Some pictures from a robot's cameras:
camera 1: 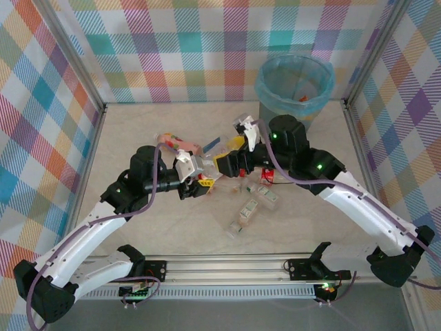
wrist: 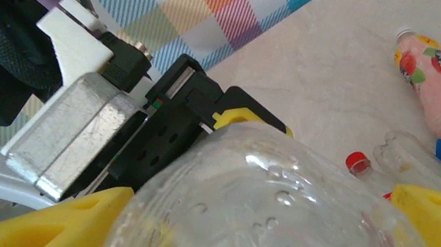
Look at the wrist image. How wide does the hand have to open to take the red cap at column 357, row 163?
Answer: about 2.8 cm
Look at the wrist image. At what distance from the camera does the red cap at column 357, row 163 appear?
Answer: about 44.0 cm
